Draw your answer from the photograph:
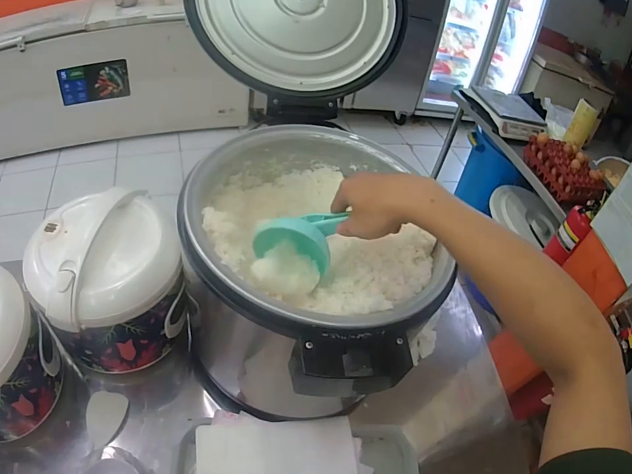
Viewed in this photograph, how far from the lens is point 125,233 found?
556mm

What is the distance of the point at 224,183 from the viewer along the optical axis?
585mm

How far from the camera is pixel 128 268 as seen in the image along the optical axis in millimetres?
550

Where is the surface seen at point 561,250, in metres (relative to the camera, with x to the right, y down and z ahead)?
(0.817, 0.022, 1.154)

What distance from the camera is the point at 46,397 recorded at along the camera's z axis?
0.489 meters

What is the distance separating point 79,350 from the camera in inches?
20.39

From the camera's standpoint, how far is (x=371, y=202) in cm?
39.4

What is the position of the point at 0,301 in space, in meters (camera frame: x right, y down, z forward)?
(-0.420, 0.082, 0.421)

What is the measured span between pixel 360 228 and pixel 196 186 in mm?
220

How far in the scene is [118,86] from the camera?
6.920 feet

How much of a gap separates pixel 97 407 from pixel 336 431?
0.404 metres

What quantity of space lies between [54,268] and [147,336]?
17.3 cm

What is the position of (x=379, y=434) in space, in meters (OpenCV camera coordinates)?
(0.128, 0.336, 0.646)

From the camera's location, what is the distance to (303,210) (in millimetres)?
668

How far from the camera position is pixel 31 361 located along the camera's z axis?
1.440 ft
